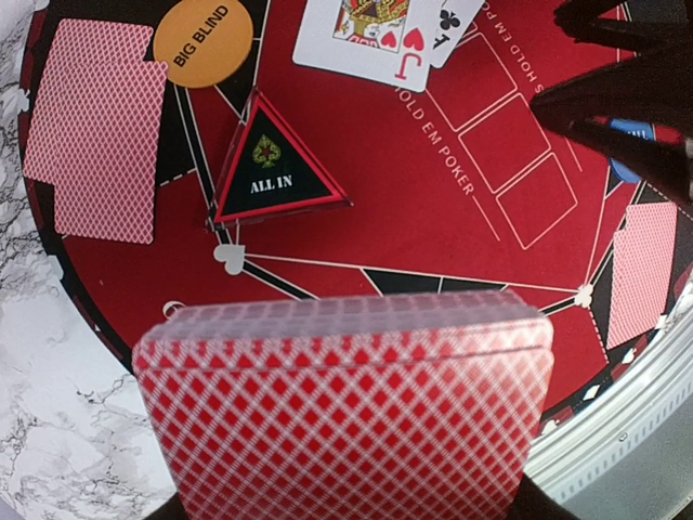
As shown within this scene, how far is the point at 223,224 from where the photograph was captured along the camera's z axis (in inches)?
6.31

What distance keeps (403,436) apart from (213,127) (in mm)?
152

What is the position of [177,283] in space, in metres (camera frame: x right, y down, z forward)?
(-0.088, 0.008, 0.169)

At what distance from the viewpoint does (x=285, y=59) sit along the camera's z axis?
5.76 inches

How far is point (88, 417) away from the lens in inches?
7.35

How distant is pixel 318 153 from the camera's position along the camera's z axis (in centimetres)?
16.1

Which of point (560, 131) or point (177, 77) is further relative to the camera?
point (177, 77)

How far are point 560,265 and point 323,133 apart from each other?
0.499ft

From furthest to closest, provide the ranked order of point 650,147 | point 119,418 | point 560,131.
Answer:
point 119,418 → point 560,131 → point 650,147

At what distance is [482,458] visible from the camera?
0.053 metres

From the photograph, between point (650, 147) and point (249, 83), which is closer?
point (650, 147)

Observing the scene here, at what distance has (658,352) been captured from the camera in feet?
0.773

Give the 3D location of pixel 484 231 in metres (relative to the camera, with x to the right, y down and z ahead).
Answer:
(0.068, -0.019, 0.181)

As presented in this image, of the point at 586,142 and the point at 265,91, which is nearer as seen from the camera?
the point at 586,142

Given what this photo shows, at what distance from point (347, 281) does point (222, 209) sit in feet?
0.225

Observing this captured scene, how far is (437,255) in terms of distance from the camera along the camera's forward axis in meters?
0.181

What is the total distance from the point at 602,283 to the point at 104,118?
0.989ft

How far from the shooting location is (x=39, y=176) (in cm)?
14.2

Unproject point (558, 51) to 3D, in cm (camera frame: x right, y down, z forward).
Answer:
(11.4, -12.0, 15.7)

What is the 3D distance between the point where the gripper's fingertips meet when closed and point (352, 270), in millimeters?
99

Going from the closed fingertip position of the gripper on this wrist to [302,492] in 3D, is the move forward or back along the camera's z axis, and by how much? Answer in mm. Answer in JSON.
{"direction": "back", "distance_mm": 42}

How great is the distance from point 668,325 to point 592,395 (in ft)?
0.314

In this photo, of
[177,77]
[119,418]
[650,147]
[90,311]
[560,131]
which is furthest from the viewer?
[119,418]

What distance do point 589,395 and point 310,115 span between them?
26.9 centimetres

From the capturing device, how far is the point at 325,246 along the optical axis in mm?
173

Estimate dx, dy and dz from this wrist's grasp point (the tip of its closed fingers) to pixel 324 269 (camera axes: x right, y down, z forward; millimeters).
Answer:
(-15, -52, 83)

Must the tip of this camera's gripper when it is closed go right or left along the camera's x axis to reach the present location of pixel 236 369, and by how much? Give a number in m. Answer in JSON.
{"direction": "left", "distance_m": 0.016}
